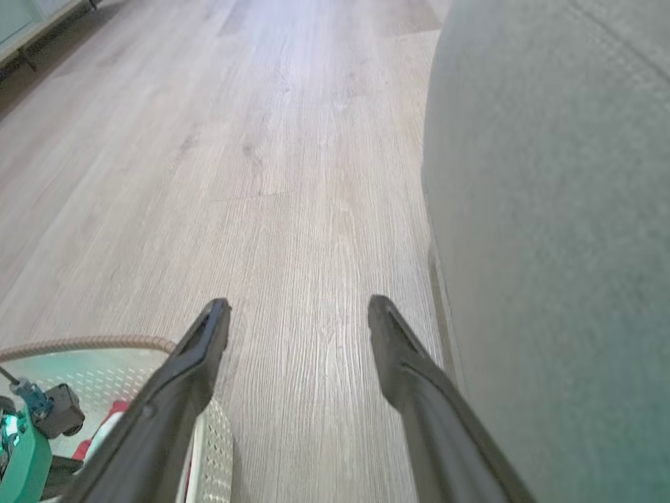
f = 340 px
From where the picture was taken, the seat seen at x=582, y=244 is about 12.4 cm away.
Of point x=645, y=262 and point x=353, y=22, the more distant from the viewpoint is point x=353, y=22.
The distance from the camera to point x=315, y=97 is 83.2 cm.
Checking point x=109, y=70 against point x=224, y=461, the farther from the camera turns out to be point x=109, y=70.
